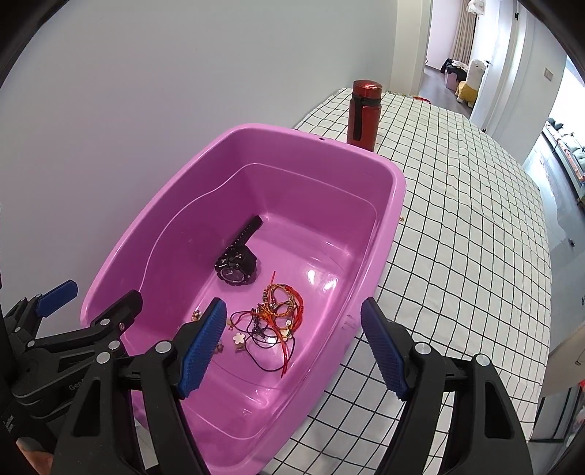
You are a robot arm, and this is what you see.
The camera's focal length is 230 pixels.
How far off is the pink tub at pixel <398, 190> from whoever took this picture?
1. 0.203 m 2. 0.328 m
1. 0.203 m
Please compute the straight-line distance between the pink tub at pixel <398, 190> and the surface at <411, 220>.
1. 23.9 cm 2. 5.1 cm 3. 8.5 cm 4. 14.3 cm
1. 23.9 cm
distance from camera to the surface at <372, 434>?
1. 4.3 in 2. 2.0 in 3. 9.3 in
3. 9.3 in
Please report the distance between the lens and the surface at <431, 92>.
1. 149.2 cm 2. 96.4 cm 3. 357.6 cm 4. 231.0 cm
4. 231.0 cm
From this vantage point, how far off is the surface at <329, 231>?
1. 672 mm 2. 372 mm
2. 372 mm
